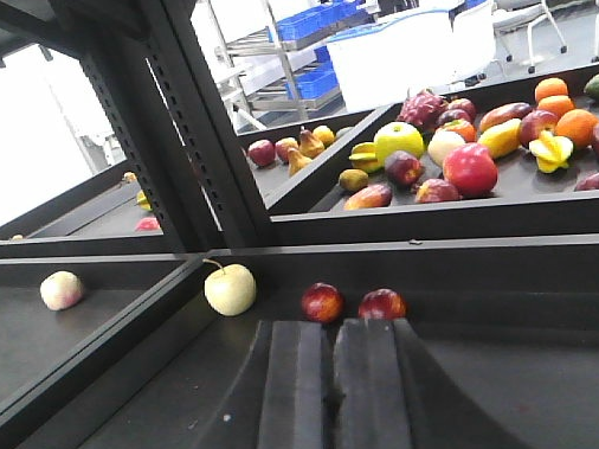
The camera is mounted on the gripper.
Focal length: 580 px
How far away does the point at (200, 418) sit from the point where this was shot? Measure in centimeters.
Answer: The depth is 74.3cm.
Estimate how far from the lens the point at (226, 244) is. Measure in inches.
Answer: Around 41.5in.
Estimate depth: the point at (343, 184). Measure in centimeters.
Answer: Close to 128.0cm.
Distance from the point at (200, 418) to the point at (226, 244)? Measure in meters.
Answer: 0.372m
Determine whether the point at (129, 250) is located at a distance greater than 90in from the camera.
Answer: No
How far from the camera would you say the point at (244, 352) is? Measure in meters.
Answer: Looks like 0.850m.
